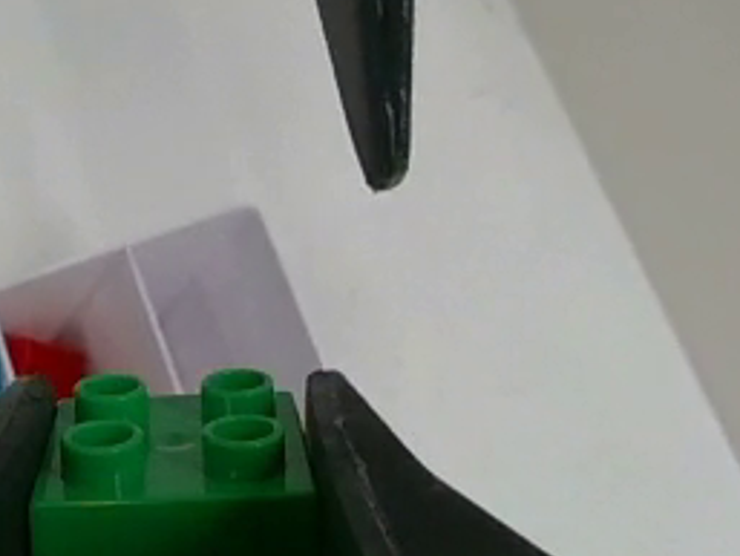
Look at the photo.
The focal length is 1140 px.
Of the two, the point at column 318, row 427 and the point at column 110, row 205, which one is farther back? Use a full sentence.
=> Of the point at column 318, row 427 and the point at column 110, row 205, the one with the larger depth is the point at column 110, row 205.
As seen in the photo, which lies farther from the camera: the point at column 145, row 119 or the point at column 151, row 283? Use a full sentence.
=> Measured from the camera, the farther of the point at column 145, row 119 and the point at column 151, row 283 is the point at column 145, row 119.
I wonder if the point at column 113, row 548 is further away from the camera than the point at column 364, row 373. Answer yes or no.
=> no
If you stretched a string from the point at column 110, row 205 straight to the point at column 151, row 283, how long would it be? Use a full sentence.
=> In the real scene, the point at column 110, row 205 and the point at column 151, row 283 are separated by 0.116 meters, point to point.
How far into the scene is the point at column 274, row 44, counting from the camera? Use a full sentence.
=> The point at column 274, row 44 is at a depth of 0.670 meters.
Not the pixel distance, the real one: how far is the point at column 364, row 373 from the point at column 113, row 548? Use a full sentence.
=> In the real scene, the point at column 364, row 373 and the point at column 113, row 548 are separated by 0.465 meters, point to point.
